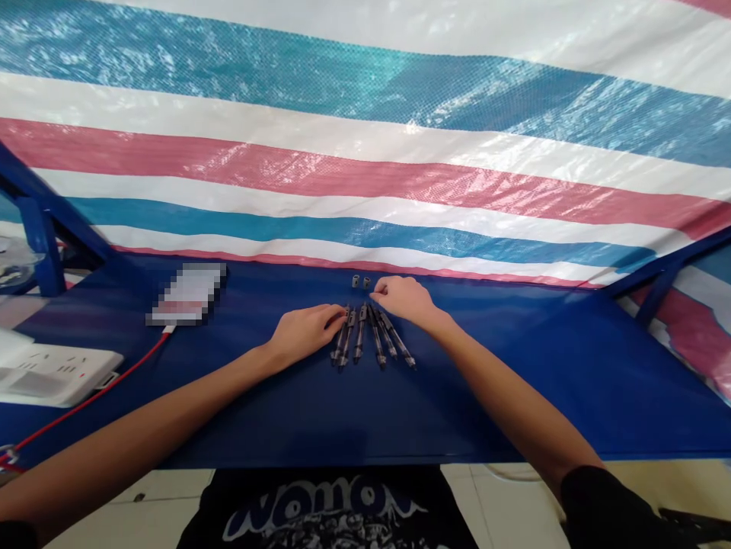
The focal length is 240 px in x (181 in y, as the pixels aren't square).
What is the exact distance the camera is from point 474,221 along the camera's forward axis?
1.343 ft

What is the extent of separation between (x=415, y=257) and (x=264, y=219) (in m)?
0.296

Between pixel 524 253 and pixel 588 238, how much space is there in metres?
0.119

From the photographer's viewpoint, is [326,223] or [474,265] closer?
[326,223]

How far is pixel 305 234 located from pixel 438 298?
0.387 meters

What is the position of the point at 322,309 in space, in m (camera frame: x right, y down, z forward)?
(-0.060, 0.065, 0.344)

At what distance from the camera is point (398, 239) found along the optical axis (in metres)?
0.455

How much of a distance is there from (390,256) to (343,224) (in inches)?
4.99

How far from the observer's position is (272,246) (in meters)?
0.486

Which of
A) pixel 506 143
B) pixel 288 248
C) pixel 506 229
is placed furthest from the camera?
pixel 288 248

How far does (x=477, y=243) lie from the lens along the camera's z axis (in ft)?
1.467

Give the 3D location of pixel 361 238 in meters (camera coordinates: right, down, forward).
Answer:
(-0.007, -0.090, 0.458)

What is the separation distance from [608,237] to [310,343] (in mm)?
606

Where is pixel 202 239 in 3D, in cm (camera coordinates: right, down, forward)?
(-31.1, -8.9, 46.7)

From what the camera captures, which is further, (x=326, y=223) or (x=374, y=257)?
(x=374, y=257)

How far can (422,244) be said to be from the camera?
46.5 centimetres

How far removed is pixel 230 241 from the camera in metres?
0.473

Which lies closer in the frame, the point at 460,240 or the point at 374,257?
the point at 460,240

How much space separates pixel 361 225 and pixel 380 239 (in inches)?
1.93

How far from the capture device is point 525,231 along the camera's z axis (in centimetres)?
41.2

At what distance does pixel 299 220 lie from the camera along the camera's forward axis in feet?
1.374

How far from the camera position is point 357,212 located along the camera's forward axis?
406 millimetres

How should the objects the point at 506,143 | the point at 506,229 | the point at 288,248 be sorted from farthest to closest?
the point at 288,248
the point at 506,229
the point at 506,143
